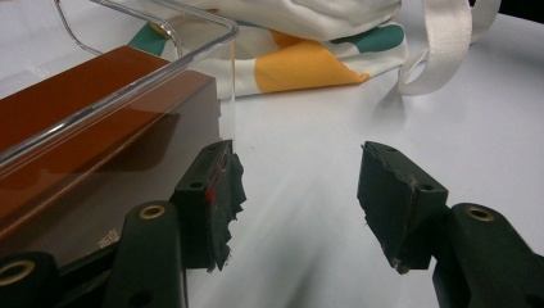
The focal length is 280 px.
Tell me the distance from the viewpoint to the brown box at pixel (58, 109). Use centimeters.

8.7

Does the spot at (481, 188) or the spot at (145, 212) sit farther from the camera?

spot at (481, 188)

Depth to the spot at (50, 223), please. Use centimeters.

6.8

